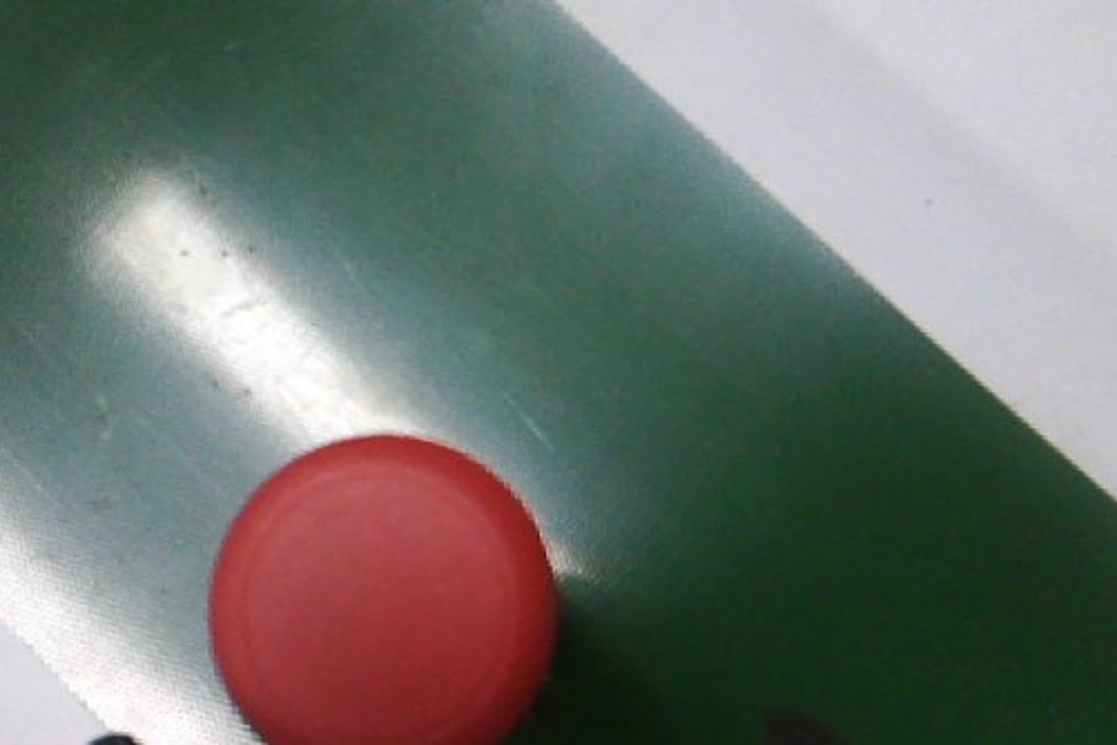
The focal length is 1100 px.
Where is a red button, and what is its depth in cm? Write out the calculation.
Pixel: (384, 601)
Endpoints: (213, 635), (553, 587)
Apparent span = √((553 - 213)² + (635 - 587)²) = 343 px
Real span ≈ 3.4 cm
Distance from the camera = focal length · real span / apparent span = 1100 · 3.4 / 343 = 10.9 cm
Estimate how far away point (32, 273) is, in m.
0.20
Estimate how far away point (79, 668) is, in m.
0.19
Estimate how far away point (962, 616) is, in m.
0.18
